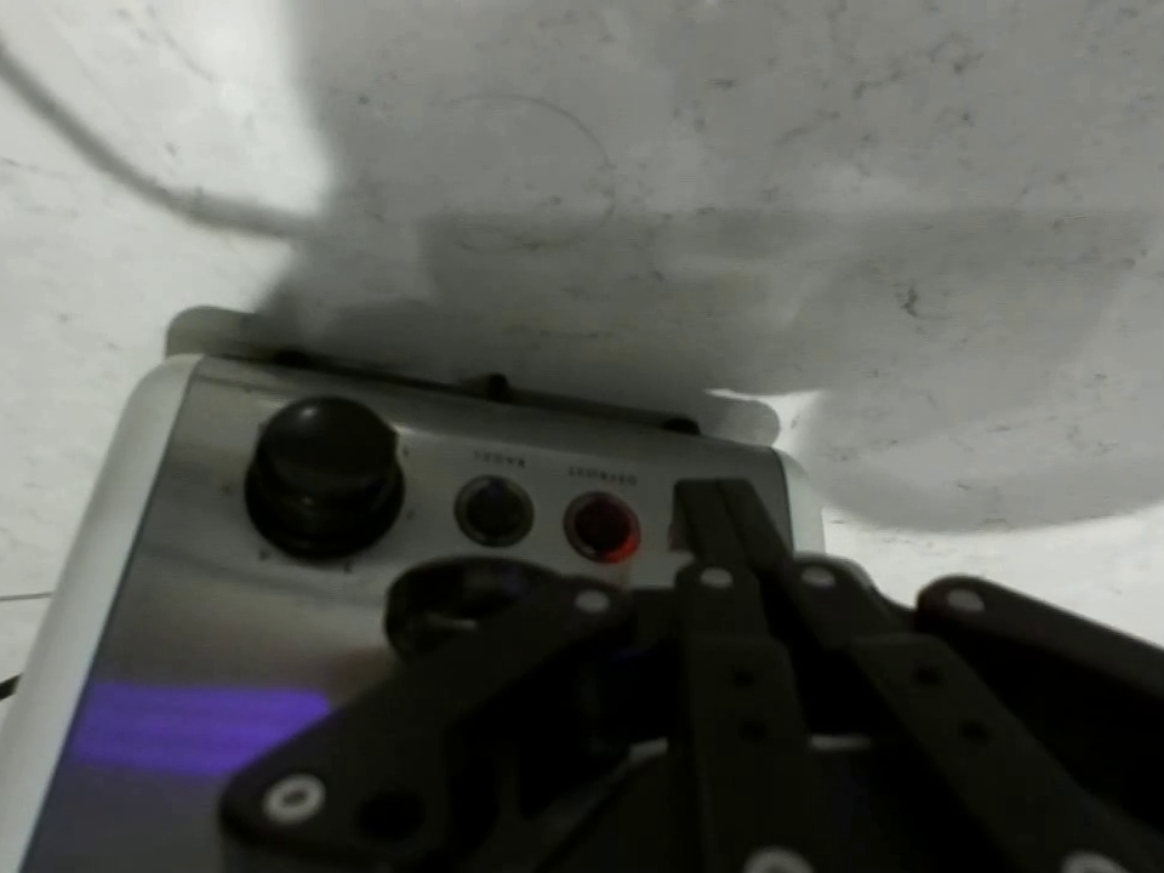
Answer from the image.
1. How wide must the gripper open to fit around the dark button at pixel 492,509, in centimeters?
1.6
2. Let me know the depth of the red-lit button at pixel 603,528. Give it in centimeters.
18.9
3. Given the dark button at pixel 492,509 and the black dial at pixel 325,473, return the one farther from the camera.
dark button
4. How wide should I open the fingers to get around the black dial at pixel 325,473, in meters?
0.029
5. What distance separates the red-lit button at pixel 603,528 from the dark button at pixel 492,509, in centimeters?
2.4
